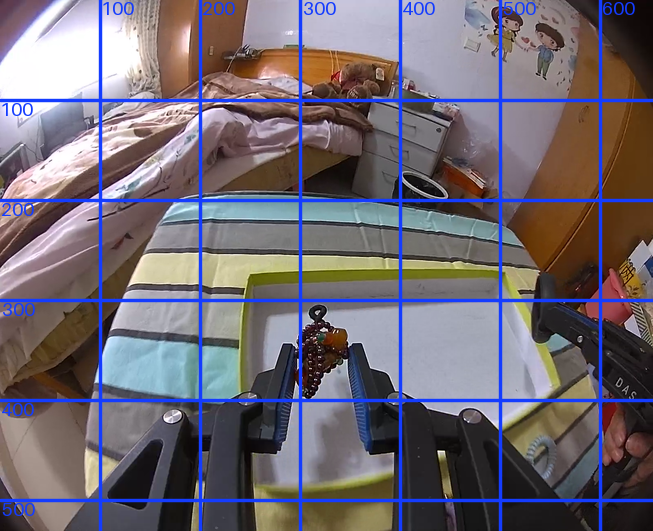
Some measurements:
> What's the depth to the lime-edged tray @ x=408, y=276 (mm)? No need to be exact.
roughly 219 mm
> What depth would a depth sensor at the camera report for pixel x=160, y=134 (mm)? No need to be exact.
roughly 583 mm
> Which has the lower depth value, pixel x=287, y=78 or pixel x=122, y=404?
pixel x=122, y=404
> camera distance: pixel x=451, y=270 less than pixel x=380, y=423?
no
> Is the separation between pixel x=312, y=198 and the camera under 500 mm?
yes
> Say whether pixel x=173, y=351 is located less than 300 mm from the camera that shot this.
yes
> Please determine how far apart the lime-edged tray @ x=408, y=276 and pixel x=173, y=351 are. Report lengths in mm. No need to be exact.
roughly 209 mm
